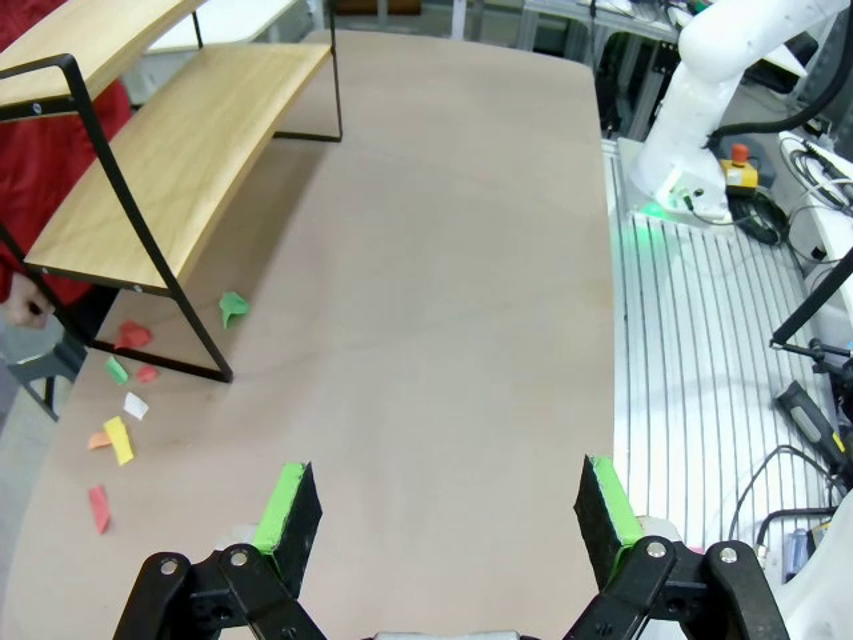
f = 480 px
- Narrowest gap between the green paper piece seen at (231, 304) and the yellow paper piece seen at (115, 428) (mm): 157
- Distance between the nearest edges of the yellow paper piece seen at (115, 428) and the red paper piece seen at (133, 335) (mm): 89
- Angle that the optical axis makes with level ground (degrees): 57
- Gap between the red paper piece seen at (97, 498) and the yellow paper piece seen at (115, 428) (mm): 34
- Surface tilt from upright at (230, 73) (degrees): 90
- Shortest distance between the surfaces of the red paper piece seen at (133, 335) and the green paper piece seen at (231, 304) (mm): 91
